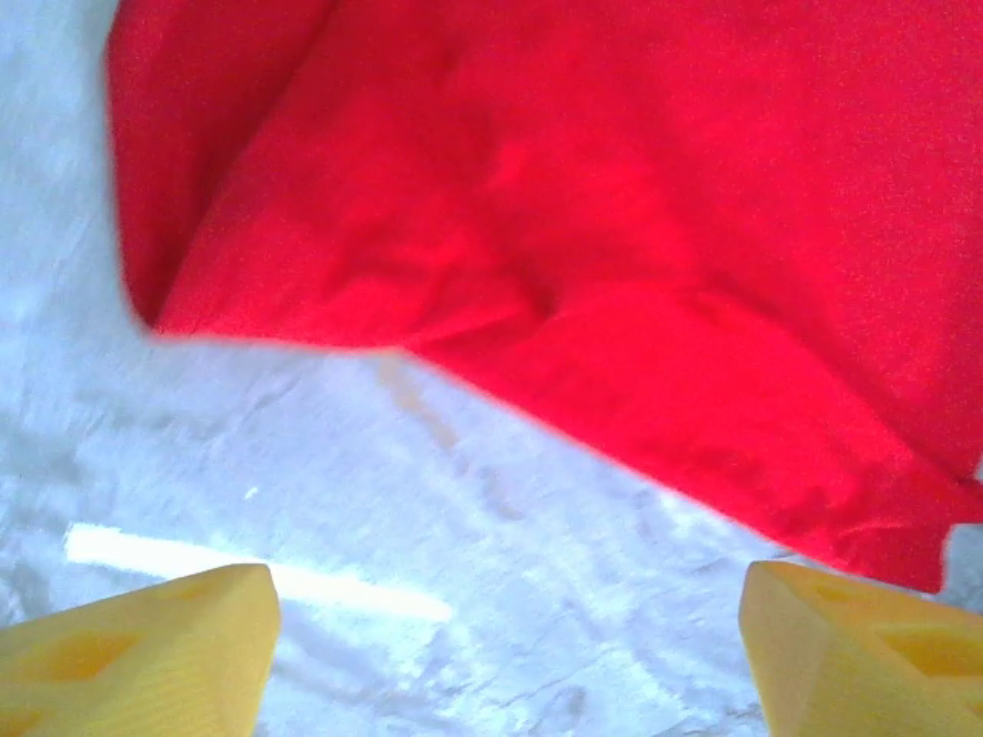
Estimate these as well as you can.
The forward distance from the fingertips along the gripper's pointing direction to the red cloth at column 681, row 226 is 22 centimeters.
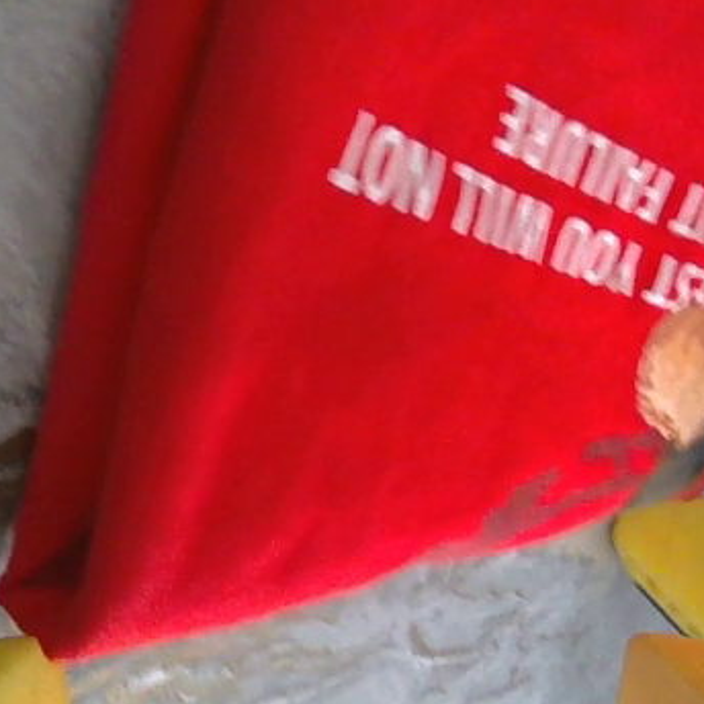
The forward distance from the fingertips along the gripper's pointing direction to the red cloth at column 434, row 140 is 3 centimeters.
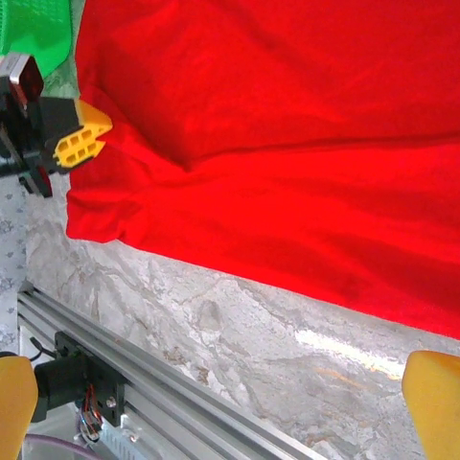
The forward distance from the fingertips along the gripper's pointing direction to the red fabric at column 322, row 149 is 18 centimeters.
